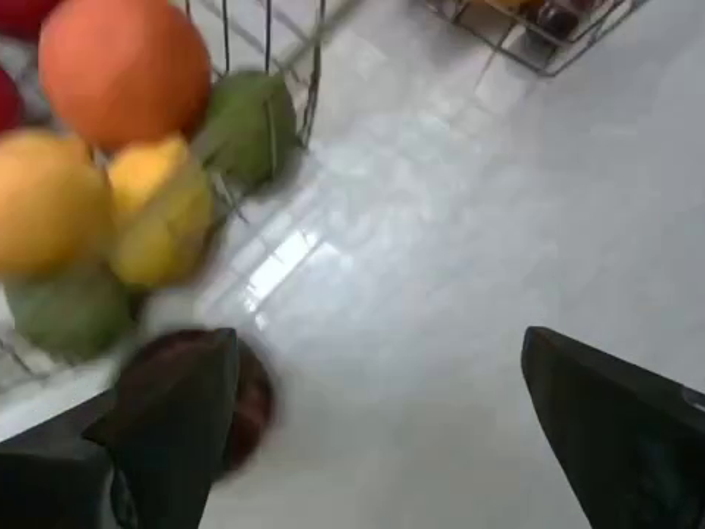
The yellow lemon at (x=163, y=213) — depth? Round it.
8 inches
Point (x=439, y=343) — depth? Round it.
10 inches
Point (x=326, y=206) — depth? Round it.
10 inches
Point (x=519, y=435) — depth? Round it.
10 inches
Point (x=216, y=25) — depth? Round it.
11 inches
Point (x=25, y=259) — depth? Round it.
6 inches
